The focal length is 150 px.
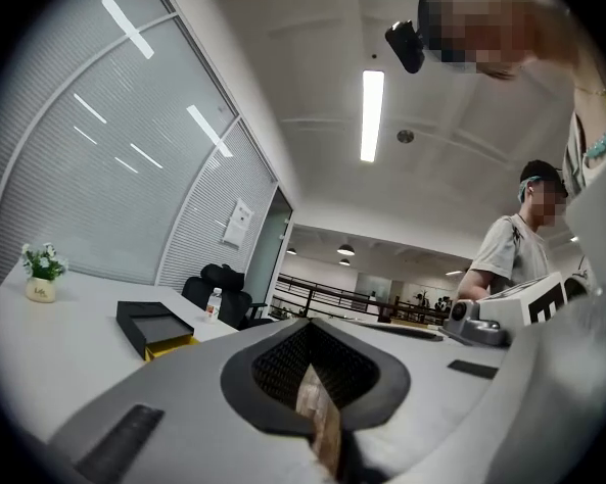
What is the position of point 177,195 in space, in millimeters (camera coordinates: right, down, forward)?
(-963, -350, 970)

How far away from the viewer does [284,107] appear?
1.844 metres

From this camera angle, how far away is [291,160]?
2592 millimetres

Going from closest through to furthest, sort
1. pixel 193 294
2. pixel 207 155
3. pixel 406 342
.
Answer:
pixel 406 342 → pixel 193 294 → pixel 207 155

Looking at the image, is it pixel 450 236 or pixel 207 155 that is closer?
pixel 207 155

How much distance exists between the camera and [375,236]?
2790 millimetres

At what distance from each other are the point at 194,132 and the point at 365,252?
466.1 centimetres

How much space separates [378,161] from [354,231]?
144.5 centimetres

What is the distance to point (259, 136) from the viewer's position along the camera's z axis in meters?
1.642

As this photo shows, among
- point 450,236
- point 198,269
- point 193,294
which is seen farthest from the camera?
point 450,236

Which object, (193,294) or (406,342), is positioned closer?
(406,342)

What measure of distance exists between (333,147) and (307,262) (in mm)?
3301

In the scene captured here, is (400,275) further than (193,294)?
Yes

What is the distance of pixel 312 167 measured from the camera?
3.346m

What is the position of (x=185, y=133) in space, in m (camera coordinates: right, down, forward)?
(-0.902, -0.818, 0.860)

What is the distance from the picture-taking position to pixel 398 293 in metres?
3.950

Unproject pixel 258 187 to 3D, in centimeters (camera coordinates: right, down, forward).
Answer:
(-60.4, -72.8, 194.9)

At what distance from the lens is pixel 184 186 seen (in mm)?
1008

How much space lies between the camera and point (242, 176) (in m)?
1.618

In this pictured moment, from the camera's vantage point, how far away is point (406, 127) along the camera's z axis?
1.630 m

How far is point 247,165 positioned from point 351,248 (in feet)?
11.759

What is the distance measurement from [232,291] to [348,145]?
2.807 metres

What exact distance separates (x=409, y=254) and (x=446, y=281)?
4.961 feet
